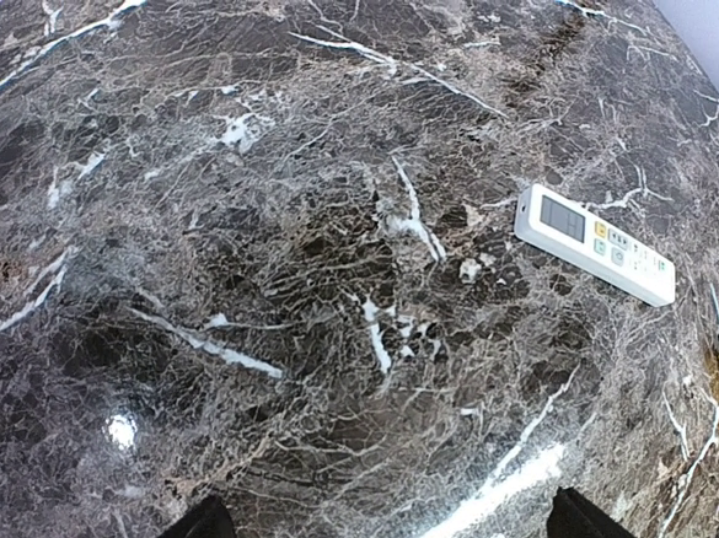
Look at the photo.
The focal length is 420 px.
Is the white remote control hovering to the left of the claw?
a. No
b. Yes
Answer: a.
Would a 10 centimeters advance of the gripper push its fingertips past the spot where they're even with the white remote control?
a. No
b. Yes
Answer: a.
